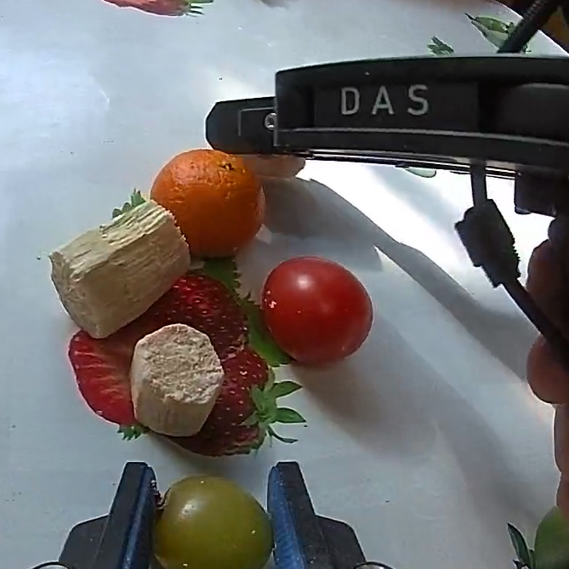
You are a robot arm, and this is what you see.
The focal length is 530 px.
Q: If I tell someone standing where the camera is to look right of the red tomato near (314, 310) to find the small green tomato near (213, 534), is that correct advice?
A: no
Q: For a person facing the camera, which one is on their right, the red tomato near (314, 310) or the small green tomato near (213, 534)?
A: the small green tomato
